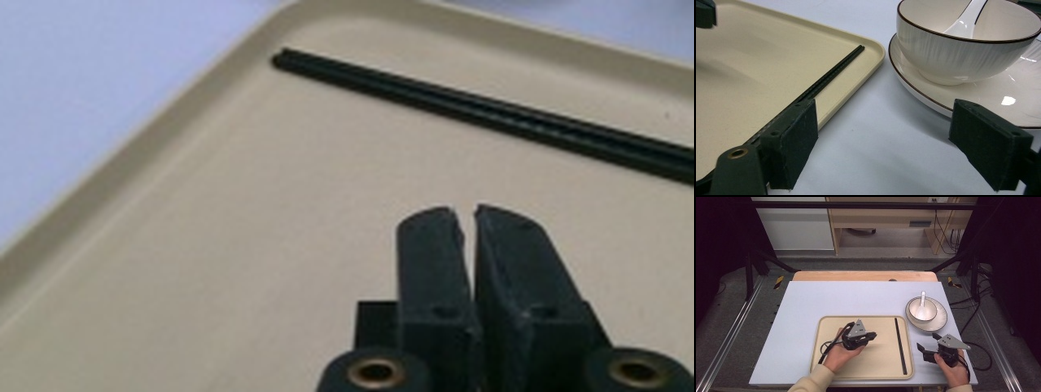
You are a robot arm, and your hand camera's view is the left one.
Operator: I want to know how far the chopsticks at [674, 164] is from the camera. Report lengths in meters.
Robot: About 0.193 metres.
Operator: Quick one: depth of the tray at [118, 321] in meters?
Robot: The tray at [118, 321] sits about 0.177 metres away.
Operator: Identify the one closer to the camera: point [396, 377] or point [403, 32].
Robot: point [396, 377]
